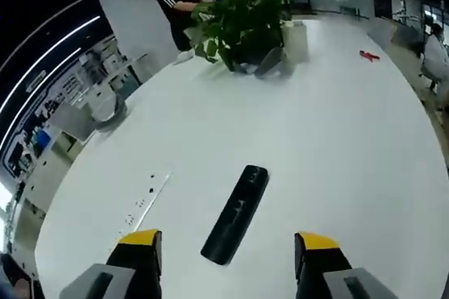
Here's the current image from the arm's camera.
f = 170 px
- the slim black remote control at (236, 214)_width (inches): 1.6
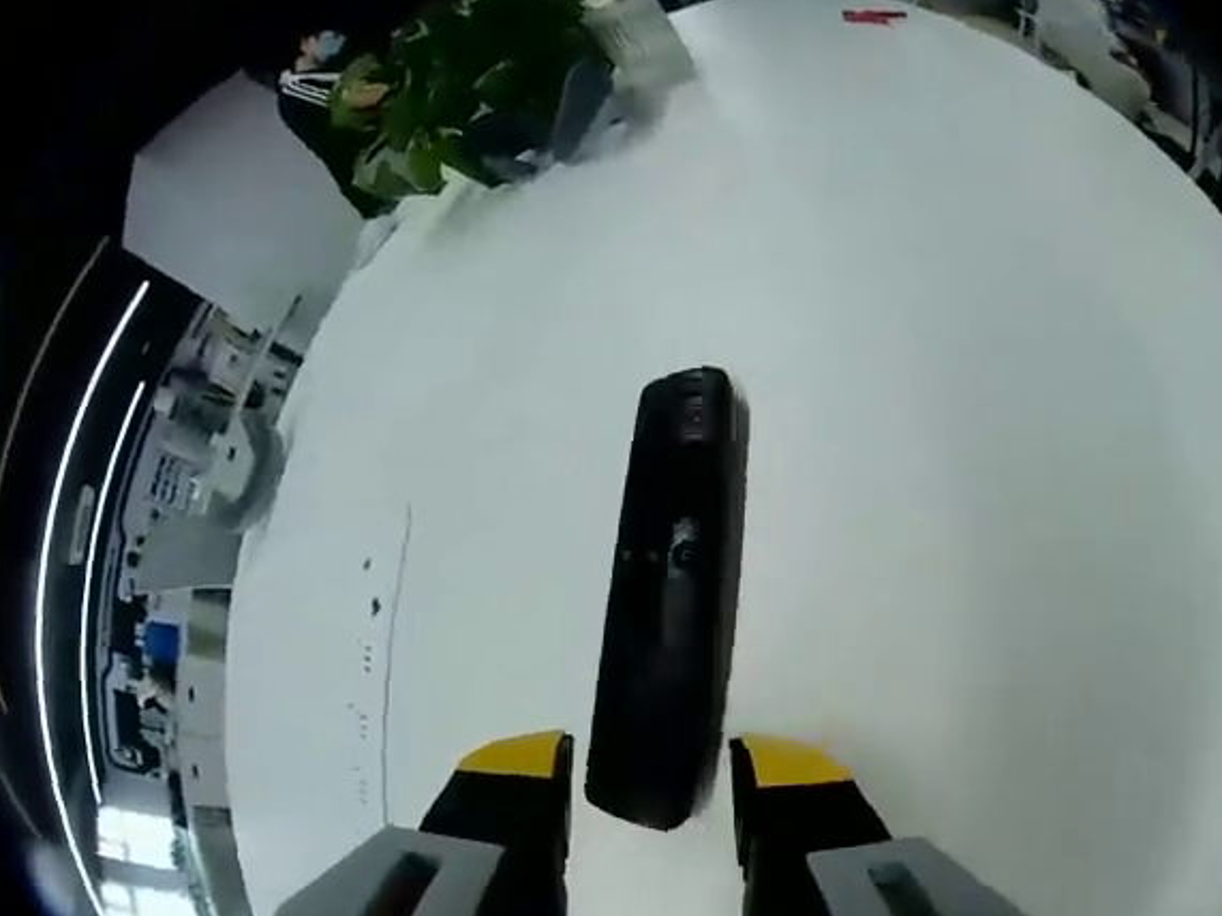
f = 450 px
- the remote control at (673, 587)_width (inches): 1.6
